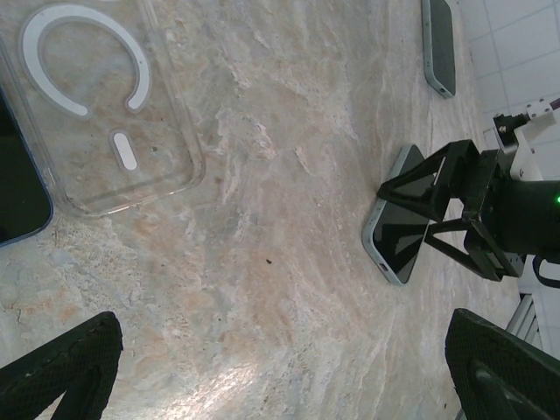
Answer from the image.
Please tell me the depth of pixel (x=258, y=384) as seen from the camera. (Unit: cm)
21.4 cm.
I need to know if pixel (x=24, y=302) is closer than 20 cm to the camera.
Yes.
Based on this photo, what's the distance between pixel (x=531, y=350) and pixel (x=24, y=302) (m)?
0.173 m.
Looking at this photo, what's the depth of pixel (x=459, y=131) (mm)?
505 mm.
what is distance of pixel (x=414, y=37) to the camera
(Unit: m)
0.434 m.
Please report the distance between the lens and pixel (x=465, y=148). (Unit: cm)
26.4 cm.
